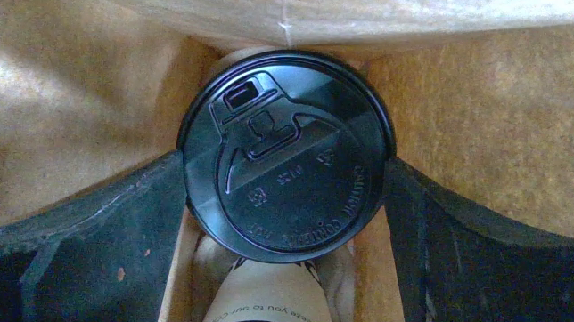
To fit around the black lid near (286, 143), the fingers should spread 7.7cm.
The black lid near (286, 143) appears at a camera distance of 14.0cm.
